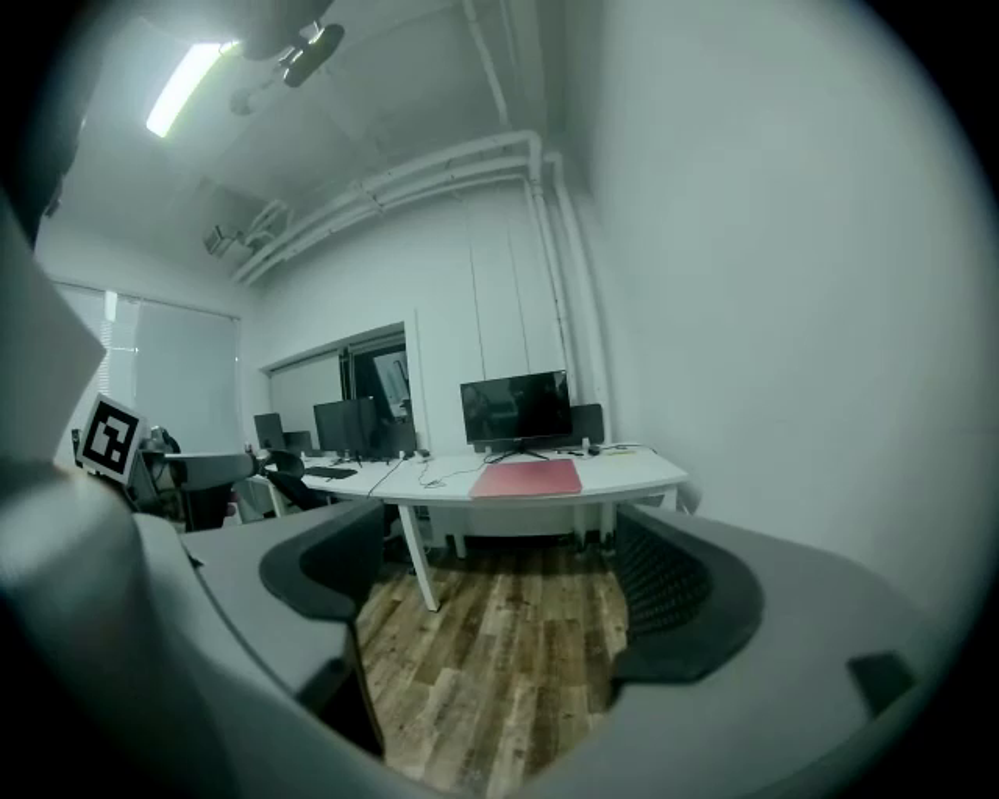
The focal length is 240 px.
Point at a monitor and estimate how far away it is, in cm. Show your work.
Pixel: (515, 411)
Opposite edges: (463, 415), (567, 401)
Apparent size = sqrt((567 - 463)**2 + (415 - 401)**2) = 105 px
Real size ~ 60.9 cm
Depth = focal length * real size / apparent size = 240 * 60.9 / 105 = 139.2 cm
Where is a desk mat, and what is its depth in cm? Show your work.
Pixel: (528, 478)
Opposite edges: (476, 481), (579, 476)
Apparent size = sqrt((579 - 476)**2 + (481 - 476)**2) = 103 px
Real size ~ 45.1 cm
Depth = focal length * real size / apparent size = 240 * 45.1 / 103 = 105.1 cm
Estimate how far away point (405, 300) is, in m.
1.74
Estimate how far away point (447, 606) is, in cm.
106.0
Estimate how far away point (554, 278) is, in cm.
147.0
